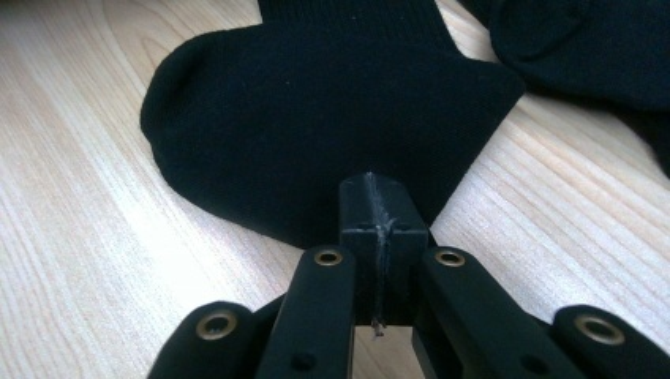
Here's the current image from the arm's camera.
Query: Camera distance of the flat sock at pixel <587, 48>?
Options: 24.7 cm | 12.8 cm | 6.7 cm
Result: 12.8 cm
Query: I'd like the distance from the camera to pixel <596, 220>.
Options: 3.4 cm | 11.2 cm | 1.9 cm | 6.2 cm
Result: 11.2 cm
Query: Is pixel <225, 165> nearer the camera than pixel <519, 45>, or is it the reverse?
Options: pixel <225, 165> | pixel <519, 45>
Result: pixel <225, 165>
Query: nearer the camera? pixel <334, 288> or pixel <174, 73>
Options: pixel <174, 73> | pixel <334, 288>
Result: pixel <334, 288>
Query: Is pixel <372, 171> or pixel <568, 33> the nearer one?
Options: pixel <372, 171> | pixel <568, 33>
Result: pixel <372, 171>
